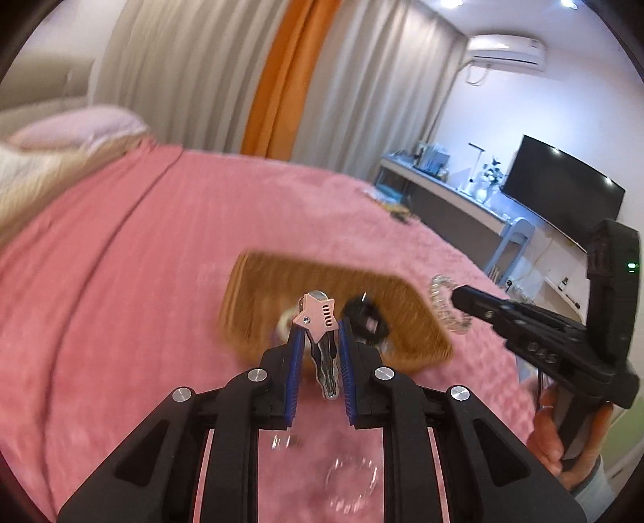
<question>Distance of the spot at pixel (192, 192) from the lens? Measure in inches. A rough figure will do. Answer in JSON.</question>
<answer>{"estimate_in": 24}</answer>
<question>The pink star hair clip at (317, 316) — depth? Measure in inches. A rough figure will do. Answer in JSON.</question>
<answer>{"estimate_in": 5}</answer>
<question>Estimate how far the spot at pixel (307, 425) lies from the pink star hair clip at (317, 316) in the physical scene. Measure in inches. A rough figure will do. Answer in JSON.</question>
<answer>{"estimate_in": 7}</answer>
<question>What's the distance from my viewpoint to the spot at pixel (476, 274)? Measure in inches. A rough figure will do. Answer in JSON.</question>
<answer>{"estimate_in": 29}</answer>
